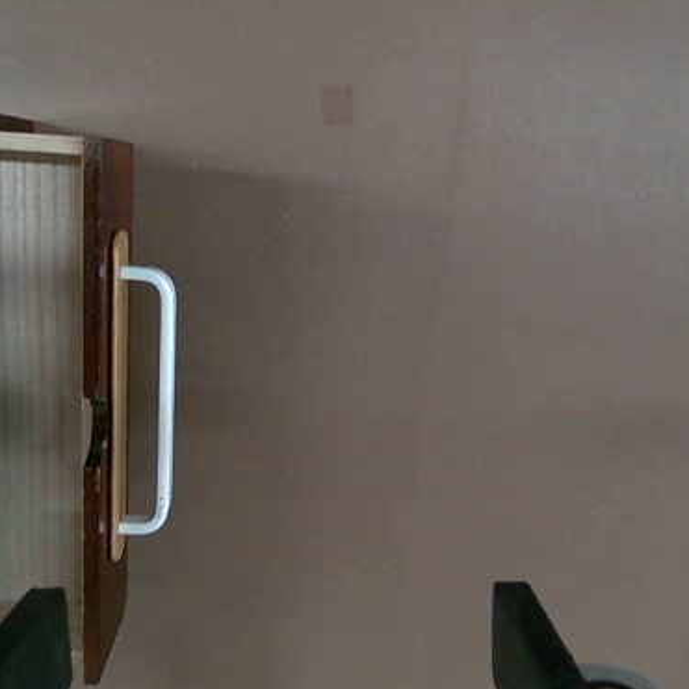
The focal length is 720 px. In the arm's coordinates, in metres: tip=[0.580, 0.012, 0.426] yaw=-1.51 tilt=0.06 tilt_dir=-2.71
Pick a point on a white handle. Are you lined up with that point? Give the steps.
White handle: pixel (134, 524)
Where the gripper would land: (298, 279)
Offset right in the picture ≈ -0.105 m
Offset up in the picture ≈ -0.130 m
Picture right, in the arm's axes = (cos(yaw), sin(yaw)) = (cos(-1.51), sin(-1.51)) = (0.061, -0.998)
Picture up, in the arm's axes = (-sin(yaw), cos(yaw)) = (0.998, 0.061)
Move = offset right × picture right + offset up × picture up = -0.105 × (0.061, -0.998) + (-0.130) × (0.998, 0.061) = (-0.136, 0.097) m
Goal = tip + move = (0.580, 0.012) + (-0.136, 0.097) = (0.444, 0.109) m
Distance to move = √((-0.136)² + 0.097²) = 0.167 m
Lined up (within 0.02 m)? 0.167 ≥ 0.02, so no
